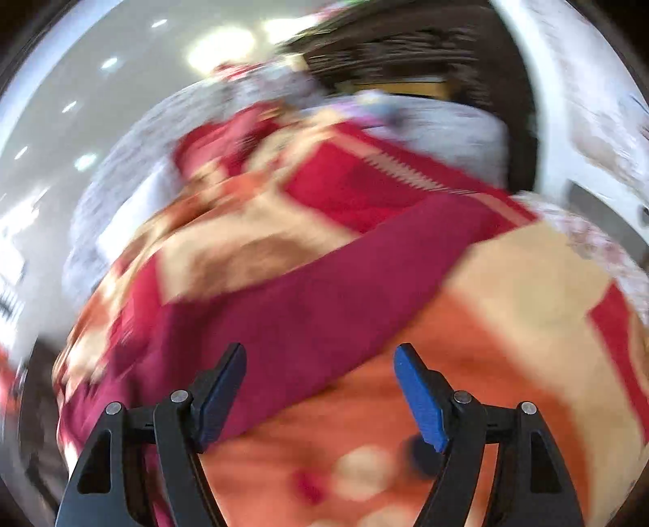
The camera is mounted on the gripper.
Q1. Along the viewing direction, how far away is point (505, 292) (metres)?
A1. approximately 0.133 metres

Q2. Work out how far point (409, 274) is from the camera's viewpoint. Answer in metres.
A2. approximately 0.175 metres

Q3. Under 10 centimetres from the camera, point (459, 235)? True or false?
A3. false

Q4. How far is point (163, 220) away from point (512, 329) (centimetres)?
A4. approximately 53.4 centimetres

